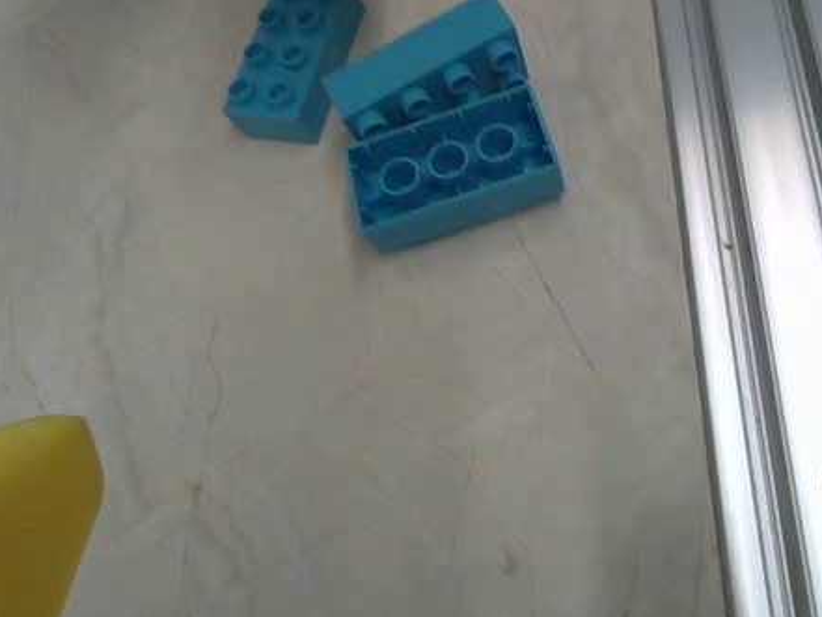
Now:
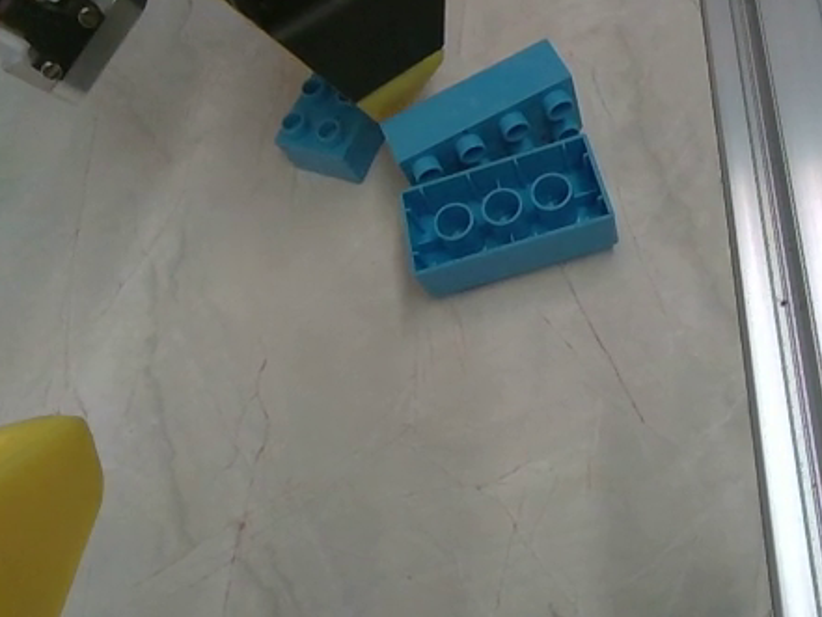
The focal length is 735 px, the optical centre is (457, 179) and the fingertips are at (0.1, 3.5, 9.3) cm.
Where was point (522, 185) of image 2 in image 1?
[468, 137]
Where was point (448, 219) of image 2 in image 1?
[394, 174]
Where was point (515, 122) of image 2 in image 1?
[459, 74]
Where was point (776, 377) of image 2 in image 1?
[721, 319]
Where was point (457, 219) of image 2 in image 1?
[403, 174]
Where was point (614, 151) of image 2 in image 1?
[560, 101]
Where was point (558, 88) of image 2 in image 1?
[502, 38]
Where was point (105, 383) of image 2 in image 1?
[53, 353]
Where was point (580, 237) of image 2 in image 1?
[527, 188]
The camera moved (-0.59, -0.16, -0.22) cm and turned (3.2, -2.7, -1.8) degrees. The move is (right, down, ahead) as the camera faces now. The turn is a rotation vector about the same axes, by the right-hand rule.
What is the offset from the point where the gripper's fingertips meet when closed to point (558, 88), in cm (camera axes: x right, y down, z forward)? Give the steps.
Match in image 1: (502, 38)
Lens distortion: small
With the camera's turn undone = (502, 38) rotated by (-3.2, 2.7, 1.8) degrees = (540, 82)
Parallax in x = 540 - 558 = -18 px
Pixels from centre = 540 - 457 = 83 px
Depth = (focal length · move right - pixels from centre · move ahead) / parallax = (735 · (-0.59) - 83 · (-0.22)) / (-18) = (-433.65 - (-18.26)) / (-18) = -415.39 / (-18) = 23.1 cm
Right of the camera = (x - centre x) · depth / focal length = (558 - 457) · 23.1 / 735 = 3.2 cm
Down from the camera = (y - centre y) · depth / focal length = (88 - 179) · 23.1 / 735 = -2.9 cm
From the fingertips = (right, down, depth) - fingertips = (3.2, -2.9, 23.1) - (0.1, 3.5, 9.3) = (3.1, -6.4, 13.8) cm
Would closing now pinch that exact spot? no
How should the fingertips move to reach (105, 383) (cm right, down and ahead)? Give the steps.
Match in image 1: (53, 353)
Lens distortion: small
With the camera's turn undone = (53, 353) rotated by (-3.2, 2.7, 1.8) degrees = (86, 380)
Parallax in x = 86 - 105 = -19 px
Pixels from centre = 86 - 457 = -371 px
Depth = (focal length · move right - pixels from centre · move ahead) / parallax = (735 · (-0.59) - (-371) · (-0.22)) / (-19) = (-433.65 - 81.62) / (-19) = -515.27 / (-19) = 27.1 cm
Right of the camera ≈ -13.2 cm
Down from the camera ≈ 7.6 cm
From the fingertips = (right, down, depth) - fingertips = (-13.2, 7.6, 27.1) - (0.1, 3.5, 9.3) = (-13.3, 4.1, 17.8) cm
Would closing now pinch that exact spot? no
